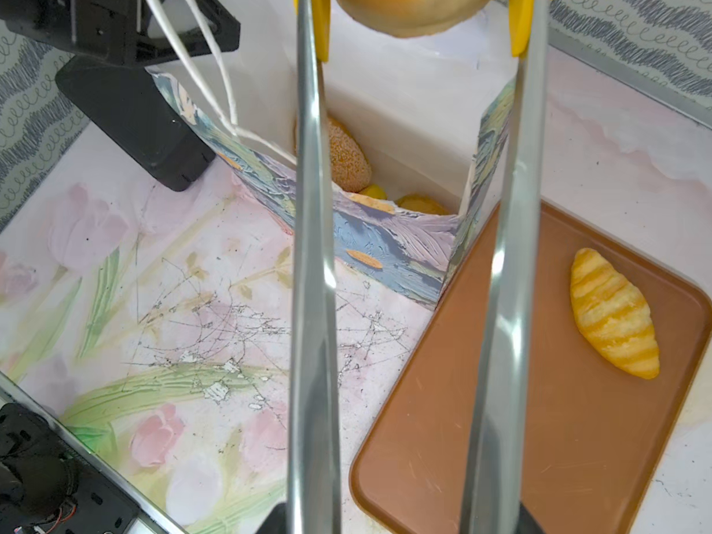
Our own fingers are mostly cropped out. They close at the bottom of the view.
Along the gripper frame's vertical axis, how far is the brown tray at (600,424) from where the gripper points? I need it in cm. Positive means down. +21.0
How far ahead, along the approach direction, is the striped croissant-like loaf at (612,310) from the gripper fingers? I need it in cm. 28.9
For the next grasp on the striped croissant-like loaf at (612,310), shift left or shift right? right
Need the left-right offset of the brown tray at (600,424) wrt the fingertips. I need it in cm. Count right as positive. +22.0
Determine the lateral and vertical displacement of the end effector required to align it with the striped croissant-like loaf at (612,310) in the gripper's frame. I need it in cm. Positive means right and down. [+22.0, +9.8]
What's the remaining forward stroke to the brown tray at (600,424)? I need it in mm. 257
